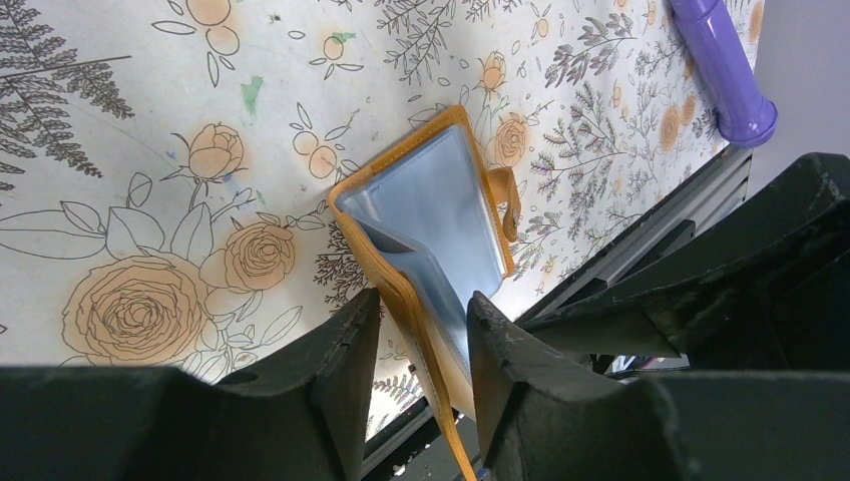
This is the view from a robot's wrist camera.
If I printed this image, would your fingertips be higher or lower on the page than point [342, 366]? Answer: Higher.
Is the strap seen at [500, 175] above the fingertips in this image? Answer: Yes.
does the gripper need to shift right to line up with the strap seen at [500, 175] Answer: Yes.
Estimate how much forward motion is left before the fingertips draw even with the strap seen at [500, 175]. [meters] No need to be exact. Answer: 0.09
